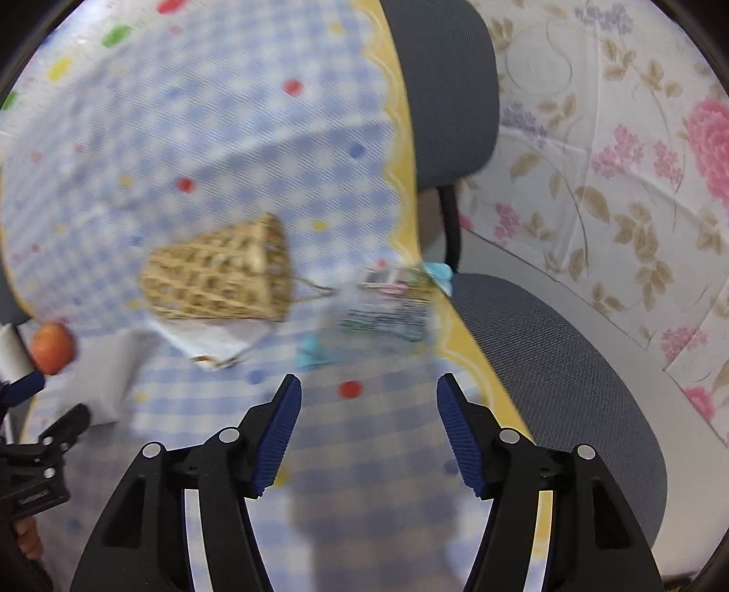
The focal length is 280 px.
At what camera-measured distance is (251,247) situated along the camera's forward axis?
189 millimetres

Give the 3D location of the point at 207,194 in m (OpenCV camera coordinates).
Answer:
(-0.146, -0.106, 0.212)

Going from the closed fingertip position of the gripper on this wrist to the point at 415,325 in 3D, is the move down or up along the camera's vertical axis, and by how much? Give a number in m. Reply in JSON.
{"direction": "up", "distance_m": 0.024}

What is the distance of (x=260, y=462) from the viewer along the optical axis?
0.068m

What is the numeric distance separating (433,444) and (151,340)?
26.5 cm

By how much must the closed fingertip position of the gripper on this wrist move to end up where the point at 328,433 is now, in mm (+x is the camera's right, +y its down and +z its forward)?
(-25, 39, 31)

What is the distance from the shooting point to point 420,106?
0.662 feet

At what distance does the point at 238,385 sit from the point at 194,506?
0.097 m

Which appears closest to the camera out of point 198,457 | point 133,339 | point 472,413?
point 198,457

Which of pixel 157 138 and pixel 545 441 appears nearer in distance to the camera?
pixel 545 441

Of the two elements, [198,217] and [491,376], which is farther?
[198,217]

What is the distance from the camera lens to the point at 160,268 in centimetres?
19.2

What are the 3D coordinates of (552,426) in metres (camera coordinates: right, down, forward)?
(0.117, 0.074, 0.139)

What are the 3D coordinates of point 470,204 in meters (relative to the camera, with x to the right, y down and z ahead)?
(0.168, -0.173, 0.414)

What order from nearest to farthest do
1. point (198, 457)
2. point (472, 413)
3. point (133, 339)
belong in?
1. point (198, 457)
2. point (472, 413)
3. point (133, 339)

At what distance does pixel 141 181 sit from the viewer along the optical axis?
0.593ft

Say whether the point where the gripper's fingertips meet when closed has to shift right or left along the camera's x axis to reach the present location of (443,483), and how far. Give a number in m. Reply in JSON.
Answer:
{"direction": "right", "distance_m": 0.040}

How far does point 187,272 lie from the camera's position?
0.629ft

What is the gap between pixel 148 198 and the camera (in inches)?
7.58

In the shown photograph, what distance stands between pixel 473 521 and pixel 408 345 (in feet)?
0.435

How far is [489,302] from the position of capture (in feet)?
0.761

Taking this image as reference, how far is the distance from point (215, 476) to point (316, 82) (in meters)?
0.269

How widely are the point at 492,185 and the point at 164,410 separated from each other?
18.61 inches

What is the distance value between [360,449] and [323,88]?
0.276 m

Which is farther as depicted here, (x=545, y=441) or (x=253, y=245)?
(x=253, y=245)

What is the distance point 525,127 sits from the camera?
263mm

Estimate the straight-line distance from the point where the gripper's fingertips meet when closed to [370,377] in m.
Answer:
0.062
